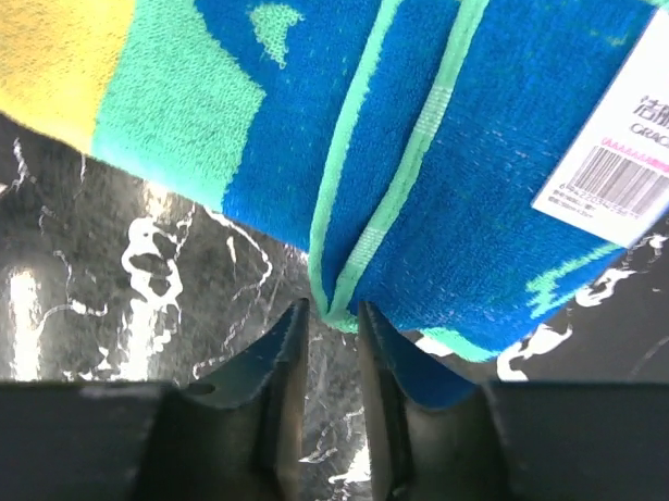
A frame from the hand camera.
Question: Estimate the real-world distance between point (553, 67) and point (442, 48).
Answer: 1.2 inches

Question: Is it more than 8 inches from the camera to point (244, 373)?
Answer: No

Question: From this vantage point, how far off is point (553, 67)?
Answer: 4.3 inches

Question: Depth to point (38, 38), please.
Answer: 5.0 inches

Question: Could you figure out which of point (19, 13) and point (633, 339) is farther away?
Answer: Point (633, 339)

